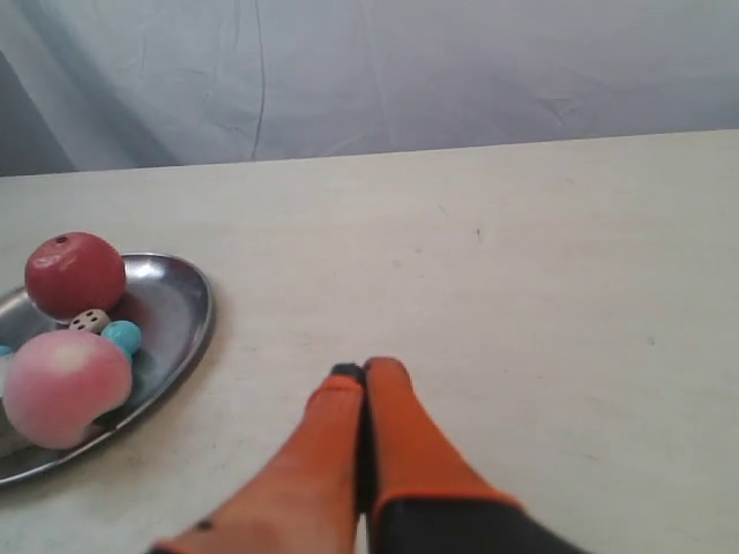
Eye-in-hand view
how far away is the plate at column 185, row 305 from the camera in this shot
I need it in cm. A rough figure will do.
50cm

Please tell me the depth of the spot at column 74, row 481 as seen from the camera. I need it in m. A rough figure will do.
0.38m

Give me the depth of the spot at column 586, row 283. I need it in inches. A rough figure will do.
17in

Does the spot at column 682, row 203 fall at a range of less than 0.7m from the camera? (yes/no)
yes

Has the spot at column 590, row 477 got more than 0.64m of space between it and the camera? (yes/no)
no

